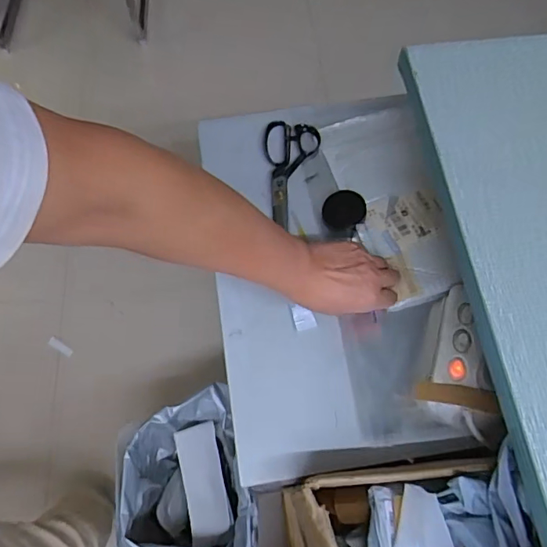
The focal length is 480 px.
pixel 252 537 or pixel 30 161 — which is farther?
pixel 252 537

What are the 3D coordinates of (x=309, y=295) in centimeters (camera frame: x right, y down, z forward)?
(3.6, 2.3, 48.4)

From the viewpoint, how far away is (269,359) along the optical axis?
549 millimetres

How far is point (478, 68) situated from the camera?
0.535 metres

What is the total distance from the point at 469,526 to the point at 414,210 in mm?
356

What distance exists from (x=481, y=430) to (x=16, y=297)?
1.310 metres

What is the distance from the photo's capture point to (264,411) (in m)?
0.524

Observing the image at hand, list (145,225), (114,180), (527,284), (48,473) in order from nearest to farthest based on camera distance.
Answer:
1. (114,180)
2. (145,225)
3. (527,284)
4. (48,473)

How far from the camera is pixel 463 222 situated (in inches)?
17.74

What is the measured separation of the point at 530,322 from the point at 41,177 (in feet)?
1.241

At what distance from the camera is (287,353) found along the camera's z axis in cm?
55.1

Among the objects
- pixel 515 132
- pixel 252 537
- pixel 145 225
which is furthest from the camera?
pixel 252 537

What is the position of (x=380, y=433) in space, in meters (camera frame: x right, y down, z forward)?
(0.114, 0.171, 0.510)

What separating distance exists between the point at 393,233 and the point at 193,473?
0.548 m

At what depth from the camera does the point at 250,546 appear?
0.725 meters

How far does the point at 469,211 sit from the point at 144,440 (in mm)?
639

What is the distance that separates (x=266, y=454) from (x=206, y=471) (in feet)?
1.295

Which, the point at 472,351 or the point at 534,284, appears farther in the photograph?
the point at 472,351

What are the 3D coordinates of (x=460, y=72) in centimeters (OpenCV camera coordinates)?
(20.4, -21.9, 52.7)

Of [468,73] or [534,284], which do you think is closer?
[534,284]

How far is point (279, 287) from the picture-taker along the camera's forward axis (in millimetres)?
451

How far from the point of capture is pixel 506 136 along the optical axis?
51.3 cm

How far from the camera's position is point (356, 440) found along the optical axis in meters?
0.508
